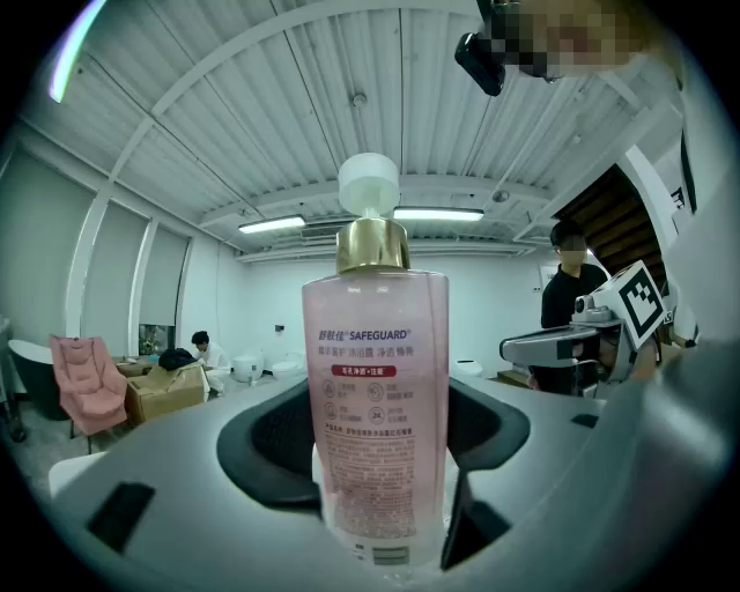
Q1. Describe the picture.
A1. A fisheye view shows a pink Safeguard pump bottle close up between dark gripper pads, in a white room with people, a pink chair and cardboard boxes behind it.

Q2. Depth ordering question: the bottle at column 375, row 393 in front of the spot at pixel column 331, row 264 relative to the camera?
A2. yes

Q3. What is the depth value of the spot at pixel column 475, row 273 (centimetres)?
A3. 310 centimetres

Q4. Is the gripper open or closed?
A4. It looks partly open, with its dark pads on either side of the bottle.

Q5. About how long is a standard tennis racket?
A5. A standard adult tennis racket is about 69 centimetres (27 inches) long.

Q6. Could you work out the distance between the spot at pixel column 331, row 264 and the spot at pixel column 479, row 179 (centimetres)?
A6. 286 centimetres

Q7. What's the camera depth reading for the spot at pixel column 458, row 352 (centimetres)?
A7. 292 centimetres

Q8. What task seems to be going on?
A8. Gripping a pump bottle

